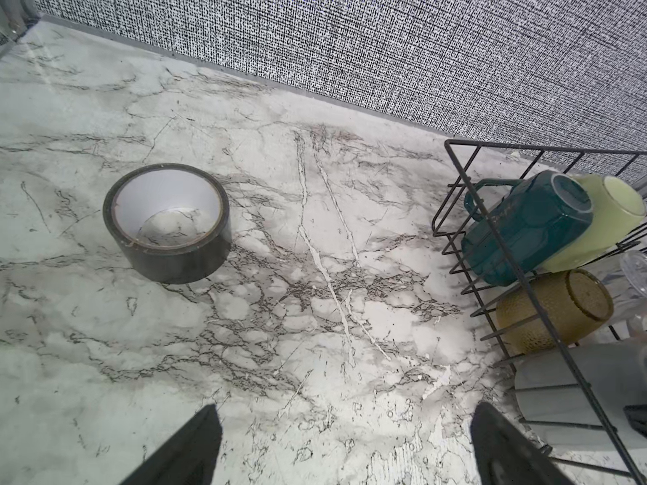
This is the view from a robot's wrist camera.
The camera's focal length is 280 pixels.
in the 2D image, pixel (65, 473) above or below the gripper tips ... below
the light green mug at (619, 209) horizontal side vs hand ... right
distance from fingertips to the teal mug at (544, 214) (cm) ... 27.4
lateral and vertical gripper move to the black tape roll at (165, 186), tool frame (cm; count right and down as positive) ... [-16.7, -2.5]
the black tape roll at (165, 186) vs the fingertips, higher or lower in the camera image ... higher
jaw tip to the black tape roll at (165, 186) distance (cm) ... 26.9
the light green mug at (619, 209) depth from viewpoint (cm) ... 30.3
